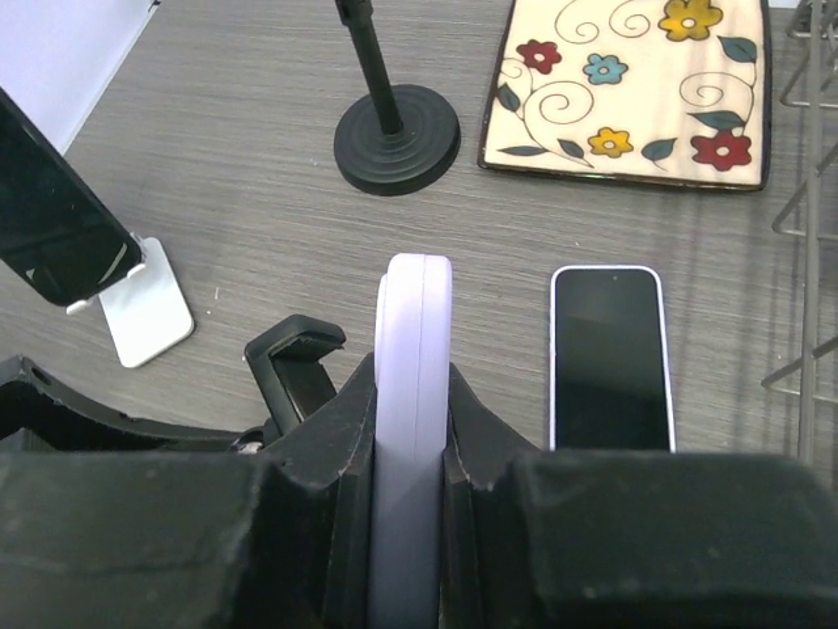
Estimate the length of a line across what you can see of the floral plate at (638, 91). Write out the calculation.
Real size ≈ 21.0 cm
Edge pixels: (493, 88), (769, 94)
Size in pixels = √((769 − 493)² + (94 − 88)²) = 276 px
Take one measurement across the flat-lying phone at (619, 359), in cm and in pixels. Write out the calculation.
Real size ≈ 7.5 cm
Edge pixels: (550, 359), (667, 359)
Size in pixels = 667 − 550 = 117 px
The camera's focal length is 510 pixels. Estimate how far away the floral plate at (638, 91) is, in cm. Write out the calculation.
Depth = focal length × real size ÷ size in pixels = 510 × 21.0 ÷ 276 = 38.8 cm
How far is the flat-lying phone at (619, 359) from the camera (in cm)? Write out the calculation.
Depth = focal length × real size ÷ size in pixels = 510 × 7.5 ÷ 117 = 32.7 cm
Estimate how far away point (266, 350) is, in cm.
17.1
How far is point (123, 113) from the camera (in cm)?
53.3
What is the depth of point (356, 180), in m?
0.433
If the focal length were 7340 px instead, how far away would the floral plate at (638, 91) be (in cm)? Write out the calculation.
Depth = focal length × real size ÷ size in pixels = 7340 × 21.0 ÷ 276 = 558.5 cm
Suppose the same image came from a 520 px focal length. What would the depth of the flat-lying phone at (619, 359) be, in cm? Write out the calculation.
Depth = focal length × real size ÷ size in pixels = 520 × 7.5 ÷ 117 = 33.3 cm
